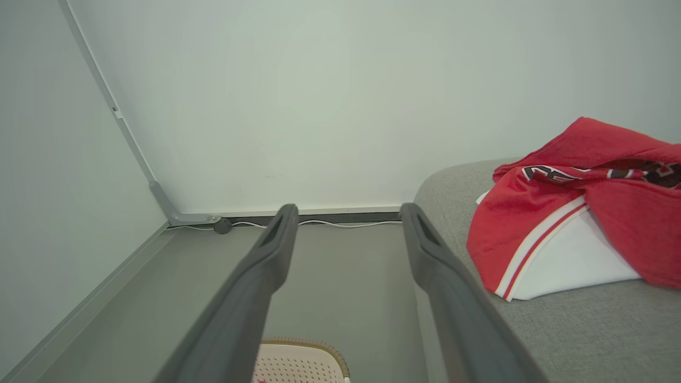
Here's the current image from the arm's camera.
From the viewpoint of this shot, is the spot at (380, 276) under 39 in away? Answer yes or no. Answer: Yes.
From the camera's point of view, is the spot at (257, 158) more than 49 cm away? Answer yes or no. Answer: Yes.
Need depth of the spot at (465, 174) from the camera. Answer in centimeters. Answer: Roughly 46.7 cm.
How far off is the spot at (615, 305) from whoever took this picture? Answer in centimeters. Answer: Roughly 21.4 cm.
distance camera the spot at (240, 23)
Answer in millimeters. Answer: Roughly 648 mm.
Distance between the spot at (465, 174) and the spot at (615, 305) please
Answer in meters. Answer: Roughly 0.284 m.
